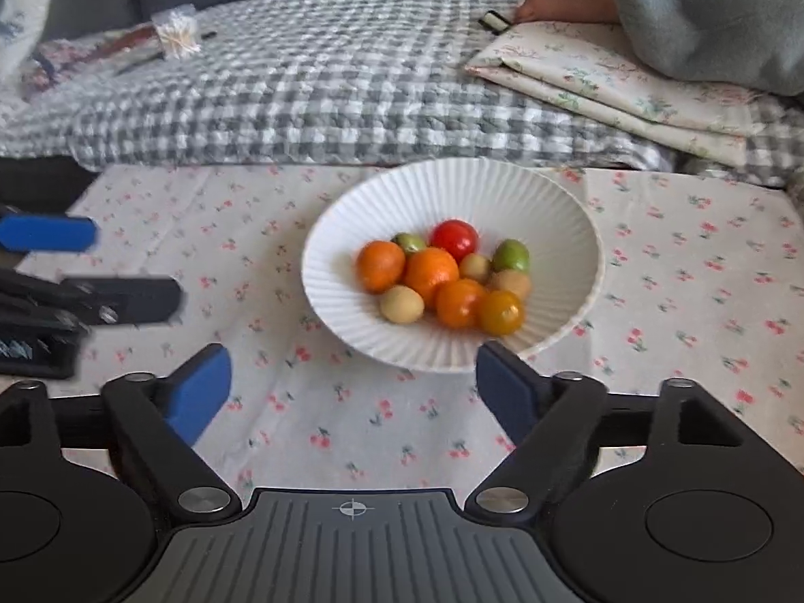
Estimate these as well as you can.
[request] Getting the orange tomato seen at 457,298 to the cherry-print cloth seen at 715,291 means moving it which way on screen, right or left?
[reply] Right
[request] In relation to the white ribbed plate seen at 503,199, is the cherry-print cloth seen at 715,291 right or left in the image?
[reply] Right
[request] Does the orange tomato seen at 457,298 come in wider than 1 cm? Answer yes or no.
[reply] Yes
